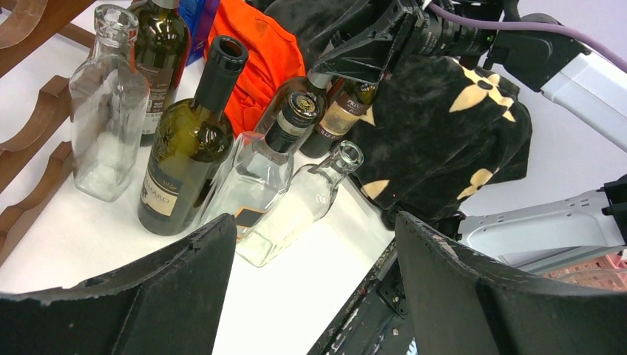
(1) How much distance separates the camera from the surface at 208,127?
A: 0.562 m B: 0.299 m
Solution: B
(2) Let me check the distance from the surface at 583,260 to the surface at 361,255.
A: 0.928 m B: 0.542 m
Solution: B
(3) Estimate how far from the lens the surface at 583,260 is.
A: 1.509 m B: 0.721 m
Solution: B
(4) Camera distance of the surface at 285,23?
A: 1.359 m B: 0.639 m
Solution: B
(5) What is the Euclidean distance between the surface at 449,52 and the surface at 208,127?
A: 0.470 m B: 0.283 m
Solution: B
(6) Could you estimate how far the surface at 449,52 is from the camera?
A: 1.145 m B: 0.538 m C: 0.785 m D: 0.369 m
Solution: D
